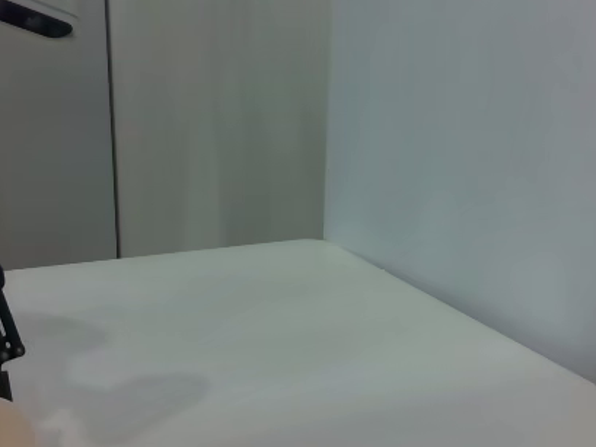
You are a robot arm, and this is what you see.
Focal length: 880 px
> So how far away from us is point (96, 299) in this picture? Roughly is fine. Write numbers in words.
seven hundred fifty-six millimetres
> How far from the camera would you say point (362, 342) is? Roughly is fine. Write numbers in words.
six hundred eighty-nine millimetres
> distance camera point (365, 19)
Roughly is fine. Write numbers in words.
eight hundred sixty-two millimetres
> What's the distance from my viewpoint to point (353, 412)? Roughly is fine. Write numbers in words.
five hundred seventy-three millimetres
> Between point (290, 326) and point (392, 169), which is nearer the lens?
point (290, 326)
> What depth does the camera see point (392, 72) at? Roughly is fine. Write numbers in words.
eight hundred twenty-nine millimetres
